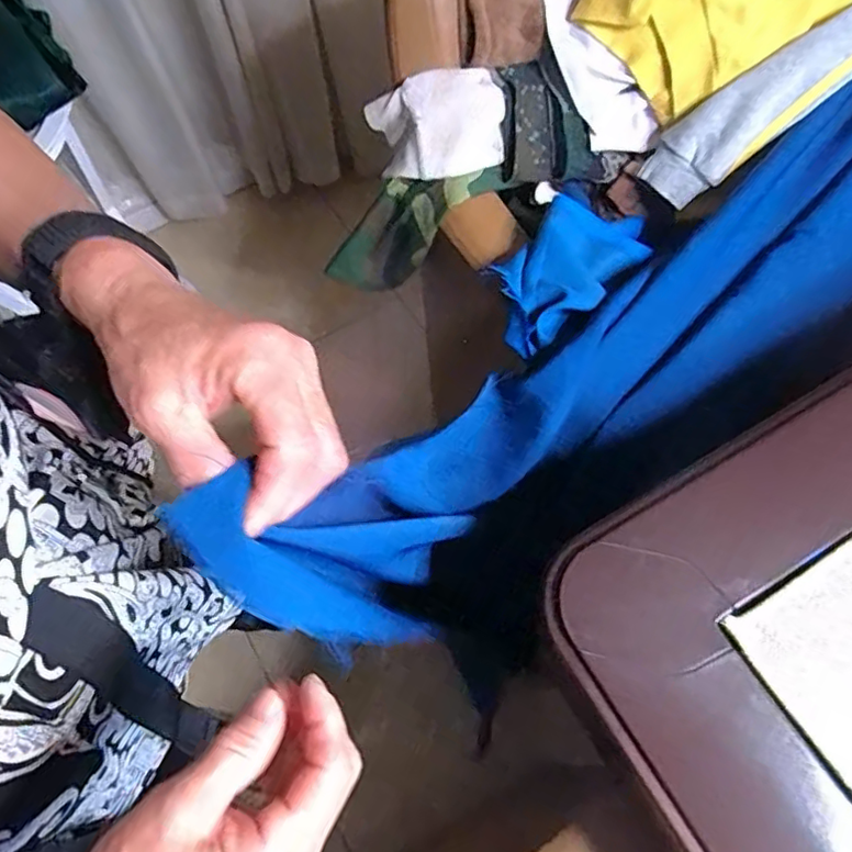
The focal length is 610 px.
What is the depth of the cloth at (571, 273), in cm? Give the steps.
Edges: (508, 344), (640, 218)
Physical size ≈ 17.6 cm
Apparent size = √((640 − 508)² + (344 − 218)²) = 182 px
Depth = focal length × physical size ÷ apparent size = 610 × 17.6 ÷ 182 = 59.0 cm
